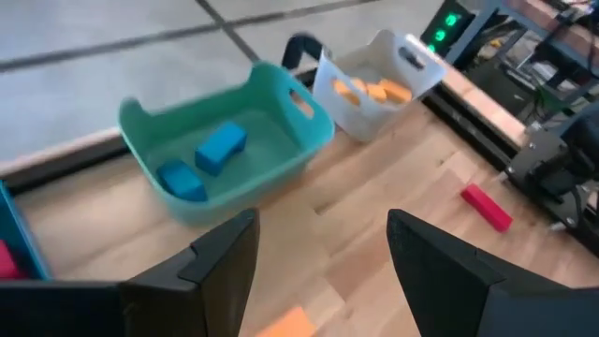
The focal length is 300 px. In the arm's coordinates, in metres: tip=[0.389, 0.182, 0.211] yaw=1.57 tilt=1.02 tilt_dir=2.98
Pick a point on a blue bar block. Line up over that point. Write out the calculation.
Blue bar block: at (226, 143)
Where the gripper would land: (250, 331)
Error right in the picture ≈ -0.053 m
Error up in the picture ≈ 0.184 m
Picture right, in the arm's axes = (cos(yaw), sin(yaw)) = (cos(1.57), sin(1.57)) = (0.001, 1.000)
Picture up, in the arm's axes = (-sin(yaw), cos(yaw)) = (-1.000, 0.001)
Move = error right · picture right + error up · picture up = -0.053 · (0.001, 1.000) + 0.184 · (-1.000, 0.001) = (-0.184, -0.053) m
Goal = tip + move = (0.389, 0.182) + (-0.184, -0.053) = (0.205, 0.129) m
Distance to move = √((-0.184)² + (-0.053)²) = 0.191 m
Lined up to begin with (within 0.02 m)? 0.191 ≥ 0.02, so no
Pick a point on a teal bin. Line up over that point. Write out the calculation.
Teal bin: at (165, 134)
Where the gripper would land: (250, 331)
Error right in the picture ≈ -0.123 m
Error up in the picture ≈ 0.195 m
Picture right, in the arm's axes = (cos(yaw), sin(yaw)) = (cos(1.57), sin(1.57)) = (0.001, 1.000)
Picture up, in the arm's axes = (-sin(yaw), cos(yaw)) = (-1.000, 0.001)
Move = error right · picture right + error up · picture up = -0.123 · (0.001, 1.000) + 0.195 · (-1.000, 0.001) = (-0.195, -0.123) m
Goal = tip + move = (0.389, 0.182) + (-0.195, -0.123) = (0.194, 0.059) m
Distance to move = √((-0.195)² + (-0.123)²) = 0.231 m
Lined up to begin with (within 0.02 m)? 0.231 ≥ 0.02, so no
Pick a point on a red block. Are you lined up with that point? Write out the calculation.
Red block: at (474, 197)
Where the gripper would land: (250, 331)
Error right in the picture ≈ 0.303 m
Error up in the picture ≈ 0.185 m
Picture right, in the arm's axes = (cos(yaw), sin(yaw)) = (cos(1.57), sin(1.57)) = (0.001, 1.000)
Picture up, in the arm's axes = (-sin(yaw), cos(yaw)) = (-1.000, 0.001)
Move = error right · picture right + error up · picture up = 0.303 · (0.001, 1.000) + 0.185 · (-1.000, 0.001) = (-0.185, 0.303) m
Goal = tip + move = (0.389, 0.182) + (-0.185, 0.303) = (0.204, 0.485) m
Distance to move = √((-0.185)² + 0.303²) = 0.355 m
Lined up (within 0.02 m)? 0.355 ≥ 0.02, so no
